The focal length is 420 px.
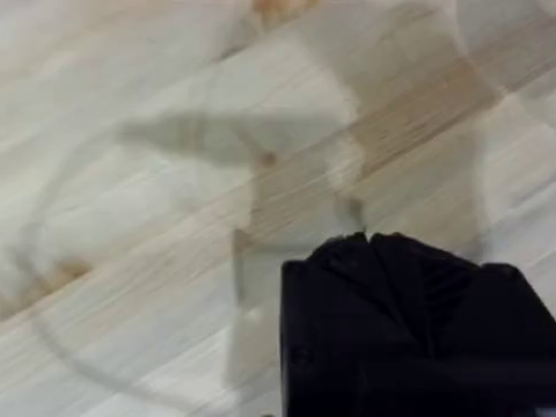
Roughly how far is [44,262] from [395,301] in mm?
270

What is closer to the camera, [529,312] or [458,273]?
[529,312]

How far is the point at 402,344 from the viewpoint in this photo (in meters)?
0.128

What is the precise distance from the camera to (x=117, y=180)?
31.5 cm

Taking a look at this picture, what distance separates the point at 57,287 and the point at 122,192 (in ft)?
0.282

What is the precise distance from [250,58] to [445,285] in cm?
23.7

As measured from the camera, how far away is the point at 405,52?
1.136 ft

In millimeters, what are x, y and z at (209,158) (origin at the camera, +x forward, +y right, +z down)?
(325, -53, -39)

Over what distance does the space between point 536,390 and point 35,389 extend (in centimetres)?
33.9

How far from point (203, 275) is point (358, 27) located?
232 millimetres

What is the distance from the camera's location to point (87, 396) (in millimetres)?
322

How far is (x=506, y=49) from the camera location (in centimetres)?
36.1

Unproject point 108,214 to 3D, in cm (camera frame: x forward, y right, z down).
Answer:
(31.6, -12.8, 0.5)

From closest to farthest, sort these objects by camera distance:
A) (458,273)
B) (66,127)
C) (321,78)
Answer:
(458,273)
(66,127)
(321,78)

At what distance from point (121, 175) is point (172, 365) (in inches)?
6.04

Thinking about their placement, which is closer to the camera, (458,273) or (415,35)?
(458,273)

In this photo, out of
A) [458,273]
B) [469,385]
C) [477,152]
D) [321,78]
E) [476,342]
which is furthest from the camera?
[477,152]

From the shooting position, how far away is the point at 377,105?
345 millimetres

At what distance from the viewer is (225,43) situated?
32.1 cm

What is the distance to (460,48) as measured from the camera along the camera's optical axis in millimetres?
354

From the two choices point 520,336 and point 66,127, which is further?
point 66,127

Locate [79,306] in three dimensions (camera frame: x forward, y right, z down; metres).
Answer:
(0.317, -0.151, 0.074)

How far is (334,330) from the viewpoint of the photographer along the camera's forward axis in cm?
13.2
